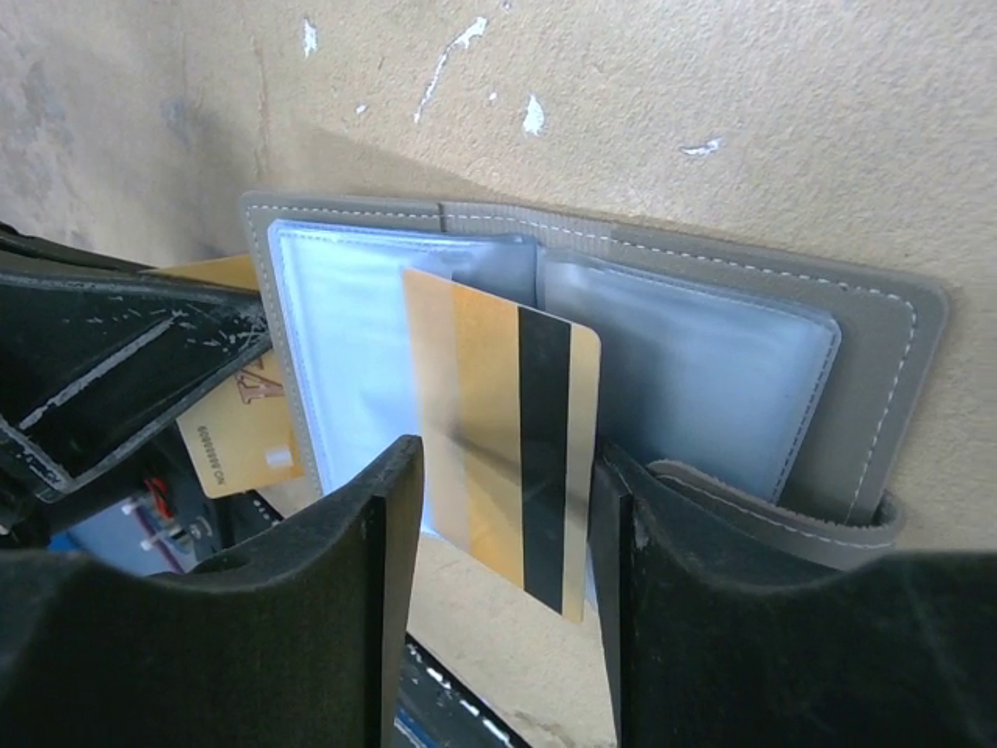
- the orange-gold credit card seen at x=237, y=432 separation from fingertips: 10.7 cm.
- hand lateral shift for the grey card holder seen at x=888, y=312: 6.4 cm right.
